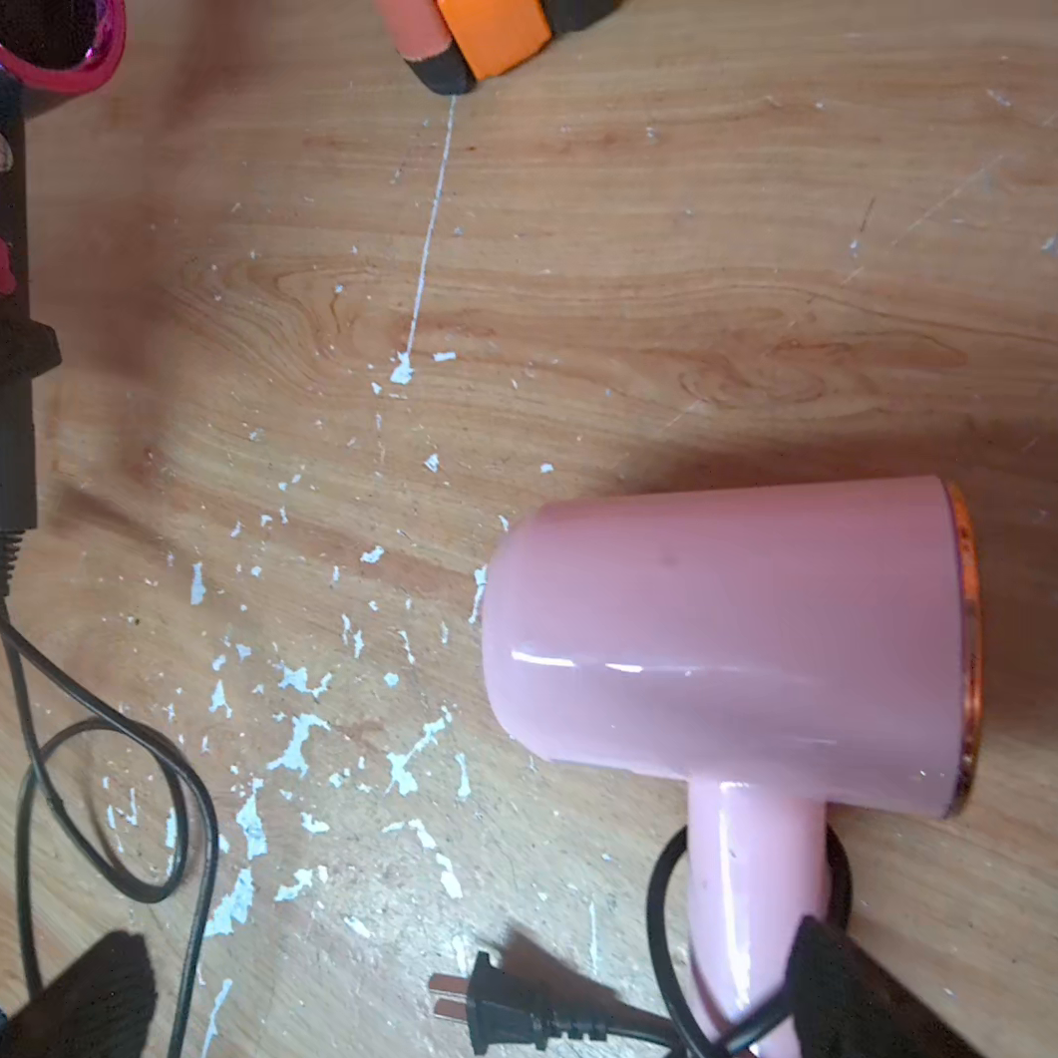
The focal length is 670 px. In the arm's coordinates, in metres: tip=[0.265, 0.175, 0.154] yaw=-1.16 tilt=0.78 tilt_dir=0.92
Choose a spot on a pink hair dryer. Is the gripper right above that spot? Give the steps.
Pink hair dryer: pixel (736, 641)
Going straight down, the gripper lands at: (664, 834)
Gap right in the image ≈ 0.031 m
Gap up in the image ≈ 0.050 m
Image right, in the arm's axes = (cos(yaw), sin(yaw)) = (cos(-1.16), sin(-1.16)) = (0.399, -0.917)
Image up, in the arm's axes = (-sin(yaw), cos(yaw)) = (0.917, 0.399)
Move = gap right × image right + gap up × image up = 0.031 × (0.399, -0.917) + 0.050 × (0.917, 0.399) = (0.058, -0.008) m
New position = tip + move = (0.265, 0.175) + (0.058, -0.008) = (0.323, 0.167) m
Length of the move = √(0.058² + (-0.008)²) = 0.059 m
Lined up (within 0.02 m)? 0.059 ≥ 0.02, so no
